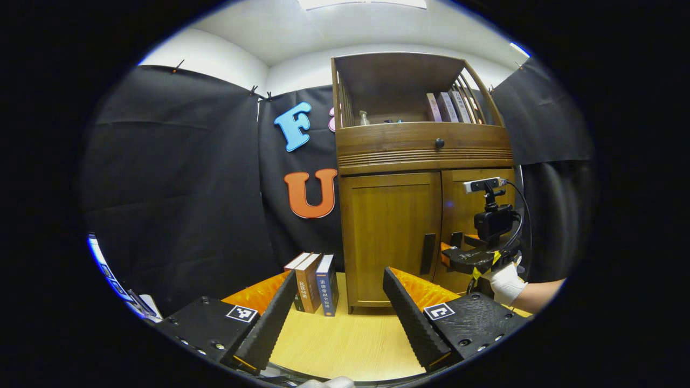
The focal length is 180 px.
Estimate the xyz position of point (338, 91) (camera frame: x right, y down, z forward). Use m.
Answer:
(-0.013, -0.376, 0.450)

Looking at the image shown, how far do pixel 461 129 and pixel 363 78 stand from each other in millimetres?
510

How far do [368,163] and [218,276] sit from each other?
0.859m

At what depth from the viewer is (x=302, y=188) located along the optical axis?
94.9 cm

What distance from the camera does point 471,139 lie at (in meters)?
0.345

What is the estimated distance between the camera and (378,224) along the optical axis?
436mm

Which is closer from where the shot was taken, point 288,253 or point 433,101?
point 433,101

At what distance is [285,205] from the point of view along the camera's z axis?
96.8 centimetres

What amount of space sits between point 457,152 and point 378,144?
0.214 metres

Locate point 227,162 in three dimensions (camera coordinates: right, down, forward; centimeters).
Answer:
(-57.6, -19.7, 70.9)

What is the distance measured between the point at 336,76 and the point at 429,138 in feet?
1.273

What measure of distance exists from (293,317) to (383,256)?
18.60 inches

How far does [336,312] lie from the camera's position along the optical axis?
535 mm

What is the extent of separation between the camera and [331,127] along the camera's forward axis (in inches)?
35.08

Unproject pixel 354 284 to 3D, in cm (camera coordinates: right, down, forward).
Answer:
(4.0, 31.1, 47.8)

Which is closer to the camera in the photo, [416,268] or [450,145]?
[450,145]

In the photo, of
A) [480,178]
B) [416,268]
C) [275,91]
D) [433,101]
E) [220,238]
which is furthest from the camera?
[275,91]

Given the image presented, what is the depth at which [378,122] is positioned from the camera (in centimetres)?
74.7

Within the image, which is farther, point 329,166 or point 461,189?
point 329,166

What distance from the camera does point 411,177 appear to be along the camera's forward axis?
1.314 ft

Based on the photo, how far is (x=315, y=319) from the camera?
1.622 ft

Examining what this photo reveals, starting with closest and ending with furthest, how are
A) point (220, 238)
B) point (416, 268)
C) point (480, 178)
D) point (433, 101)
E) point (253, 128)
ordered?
1. point (480, 178)
2. point (416, 268)
3. point (433, 101)
4. point (220, 238)
5. point (253, 128)

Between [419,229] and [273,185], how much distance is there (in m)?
0.830
